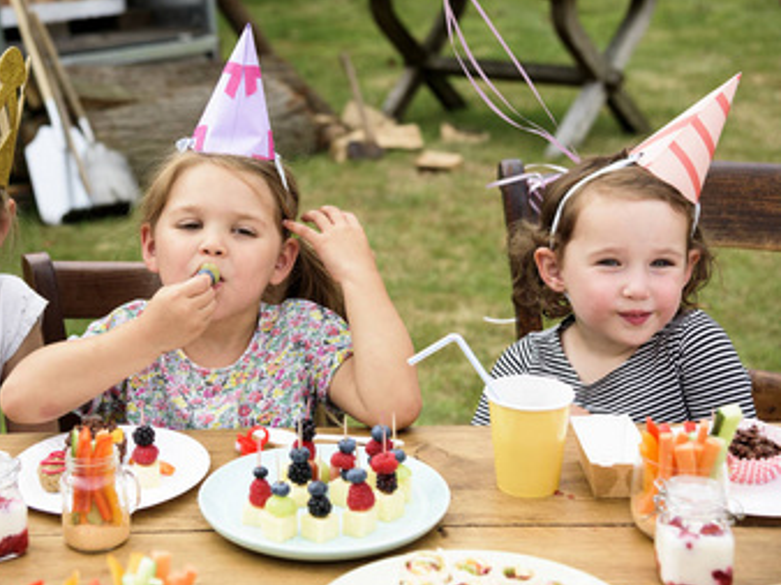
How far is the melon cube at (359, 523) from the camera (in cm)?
147.6
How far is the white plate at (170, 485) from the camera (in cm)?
169.4
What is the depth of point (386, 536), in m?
1.518
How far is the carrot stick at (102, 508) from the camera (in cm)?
146.7
